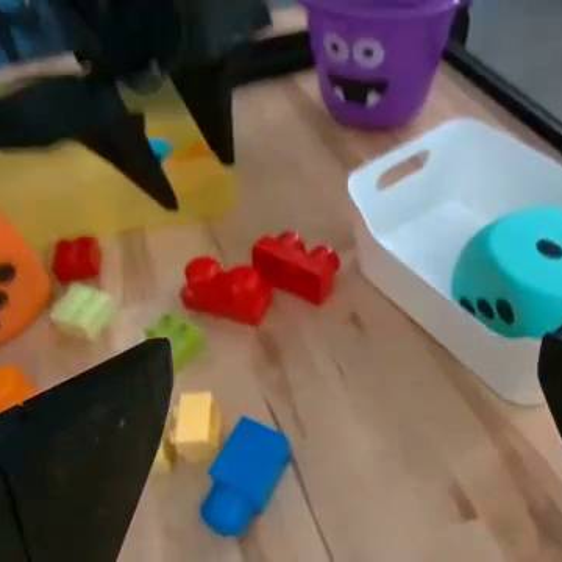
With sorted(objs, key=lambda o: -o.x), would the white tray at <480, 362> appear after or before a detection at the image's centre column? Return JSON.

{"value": "before"}

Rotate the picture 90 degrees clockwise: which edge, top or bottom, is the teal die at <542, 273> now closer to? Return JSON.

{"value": "bottom"}

